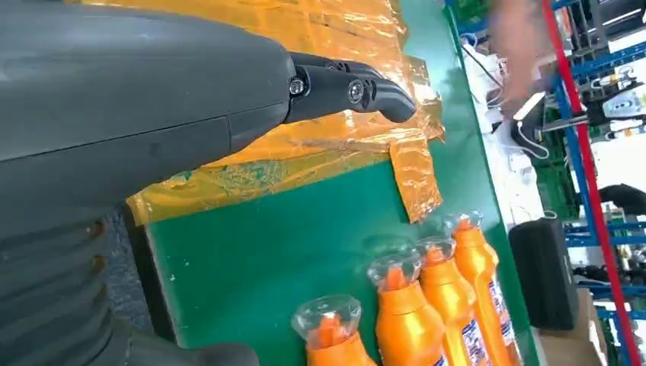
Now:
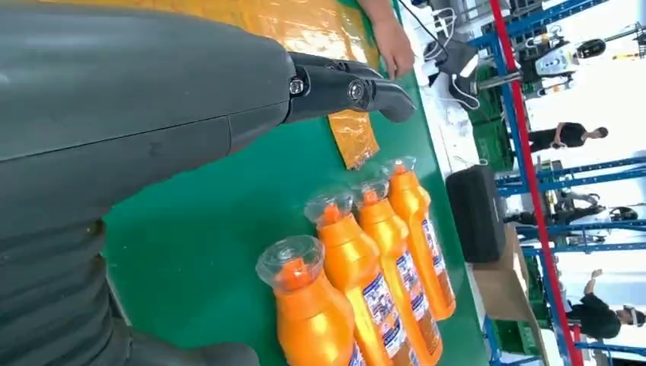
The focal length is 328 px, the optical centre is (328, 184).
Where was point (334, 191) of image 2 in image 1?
[399, 249]
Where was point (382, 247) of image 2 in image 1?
[445, 313]
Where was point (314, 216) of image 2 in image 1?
[376, 279]
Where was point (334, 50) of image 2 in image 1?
hidden
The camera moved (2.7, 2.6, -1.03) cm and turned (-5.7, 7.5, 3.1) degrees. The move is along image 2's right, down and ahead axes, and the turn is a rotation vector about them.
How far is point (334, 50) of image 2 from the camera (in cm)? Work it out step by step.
In image 1: hidden, so can't triangulate
Depth ≈ 51.3 cm
